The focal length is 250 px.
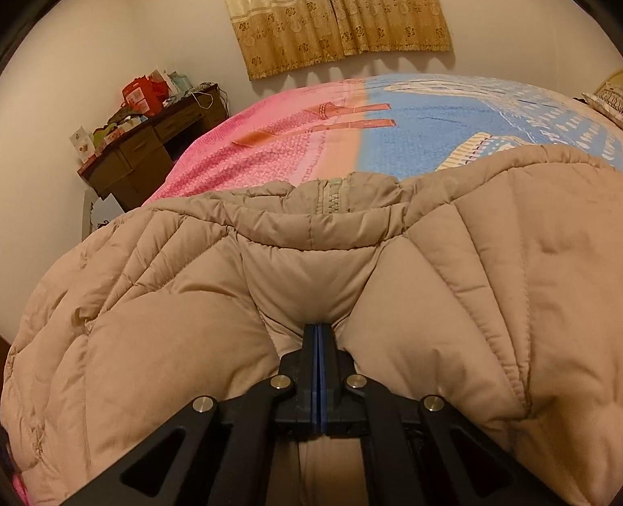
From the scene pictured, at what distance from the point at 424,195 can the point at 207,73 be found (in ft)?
7.122

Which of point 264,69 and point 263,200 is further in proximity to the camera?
point 264,69

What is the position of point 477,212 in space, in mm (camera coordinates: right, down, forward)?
(85, -22, 107)

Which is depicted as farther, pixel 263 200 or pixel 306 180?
pixel 306 180

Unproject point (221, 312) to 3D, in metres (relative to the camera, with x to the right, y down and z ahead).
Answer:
(-0.044, 0.029, 0.115)

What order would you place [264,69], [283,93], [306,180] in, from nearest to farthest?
[306,180] < [283,93] < [264,69]

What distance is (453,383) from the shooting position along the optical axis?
67 mm

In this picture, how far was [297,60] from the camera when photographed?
1323 mm

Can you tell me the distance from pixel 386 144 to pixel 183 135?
1.766 metres

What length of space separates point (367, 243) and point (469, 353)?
0.242 ft

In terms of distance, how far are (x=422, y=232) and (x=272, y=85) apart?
1.923m

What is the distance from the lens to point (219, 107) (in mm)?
1622

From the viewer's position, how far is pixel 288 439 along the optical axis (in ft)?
0.223

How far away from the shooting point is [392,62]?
4.000 ft

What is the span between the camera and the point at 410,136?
26.2 centimetres

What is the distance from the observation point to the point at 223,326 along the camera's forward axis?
10.9 centimetres

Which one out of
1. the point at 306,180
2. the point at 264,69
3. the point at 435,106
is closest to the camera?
the point at 306,180

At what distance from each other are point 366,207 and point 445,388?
9.9 centimetres

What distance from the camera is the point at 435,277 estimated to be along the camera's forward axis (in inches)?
3.91

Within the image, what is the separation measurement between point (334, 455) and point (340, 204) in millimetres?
121

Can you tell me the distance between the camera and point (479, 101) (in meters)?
0.349

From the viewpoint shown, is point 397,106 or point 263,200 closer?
point 263,200

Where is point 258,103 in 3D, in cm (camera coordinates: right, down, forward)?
(-17.5, -49.3, 70.5)
